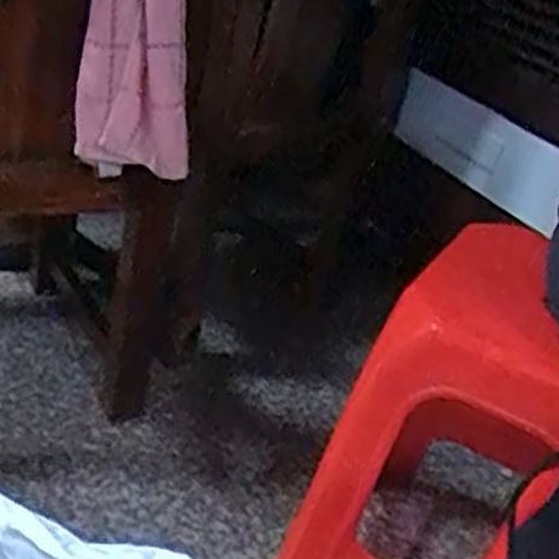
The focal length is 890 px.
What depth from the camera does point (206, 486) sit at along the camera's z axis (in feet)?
3.947

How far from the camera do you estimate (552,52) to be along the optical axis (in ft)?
4.106

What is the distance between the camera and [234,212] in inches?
63.20

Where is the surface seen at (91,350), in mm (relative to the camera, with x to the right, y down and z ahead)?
(-288, 108, 1369)

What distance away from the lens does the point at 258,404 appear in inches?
54.88

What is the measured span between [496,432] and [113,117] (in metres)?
0.605

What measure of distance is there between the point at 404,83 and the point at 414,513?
74.0cm

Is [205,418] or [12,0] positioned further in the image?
[205,418]

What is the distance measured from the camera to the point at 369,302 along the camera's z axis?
147.9 cm

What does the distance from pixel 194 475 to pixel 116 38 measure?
0.595 m

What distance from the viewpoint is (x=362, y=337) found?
146.2cm

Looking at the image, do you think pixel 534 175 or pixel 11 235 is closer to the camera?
pixel 534 175

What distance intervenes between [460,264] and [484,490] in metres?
0.539

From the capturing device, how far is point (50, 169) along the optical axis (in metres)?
1.006

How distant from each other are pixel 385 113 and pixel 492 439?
0.650 metres

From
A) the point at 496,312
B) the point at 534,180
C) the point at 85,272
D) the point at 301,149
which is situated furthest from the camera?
the point at 301,149

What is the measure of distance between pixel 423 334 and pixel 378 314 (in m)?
0.610

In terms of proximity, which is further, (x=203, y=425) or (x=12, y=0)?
(x=203, y=425)

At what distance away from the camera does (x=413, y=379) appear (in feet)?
2.842

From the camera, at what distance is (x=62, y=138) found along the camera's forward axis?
1001 millimetres

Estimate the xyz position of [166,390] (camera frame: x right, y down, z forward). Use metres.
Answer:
(-0.171, 0.167, 1.351)

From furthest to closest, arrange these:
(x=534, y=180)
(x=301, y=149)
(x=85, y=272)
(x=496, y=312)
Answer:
(x=301, y=149) → (x=85, y=272) → (x=534, y=180) → (x=496, y=312)

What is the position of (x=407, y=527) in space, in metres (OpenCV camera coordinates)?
(0.171, 0.333, 1.212)
